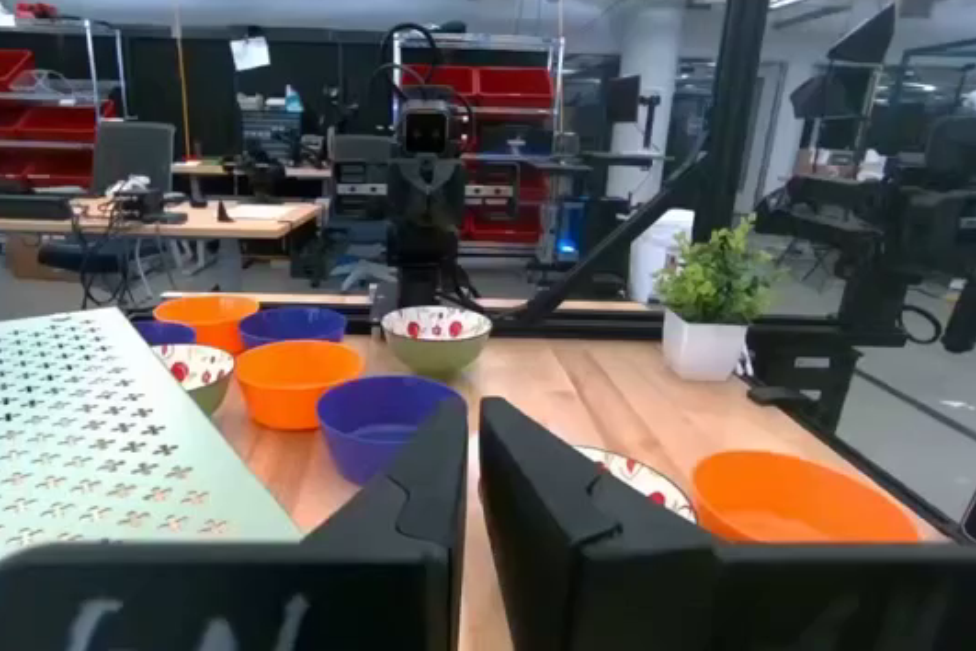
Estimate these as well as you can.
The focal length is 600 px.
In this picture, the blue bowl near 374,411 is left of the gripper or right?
left

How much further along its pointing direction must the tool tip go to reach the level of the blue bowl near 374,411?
37 cm

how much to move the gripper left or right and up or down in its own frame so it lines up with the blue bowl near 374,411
left by 5 cm and down by 19 cm

